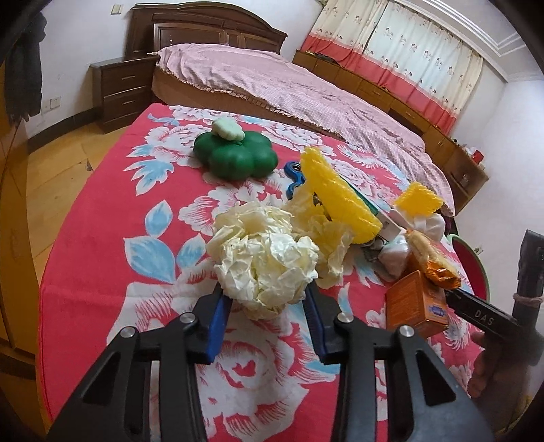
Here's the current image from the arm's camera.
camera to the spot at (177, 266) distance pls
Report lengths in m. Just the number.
0.135
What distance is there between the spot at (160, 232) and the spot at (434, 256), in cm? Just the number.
22.5
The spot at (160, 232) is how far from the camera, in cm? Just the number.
14.7
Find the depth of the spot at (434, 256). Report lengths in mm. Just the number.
135
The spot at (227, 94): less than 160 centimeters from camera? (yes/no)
yes
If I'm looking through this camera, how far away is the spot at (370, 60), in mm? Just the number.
2136
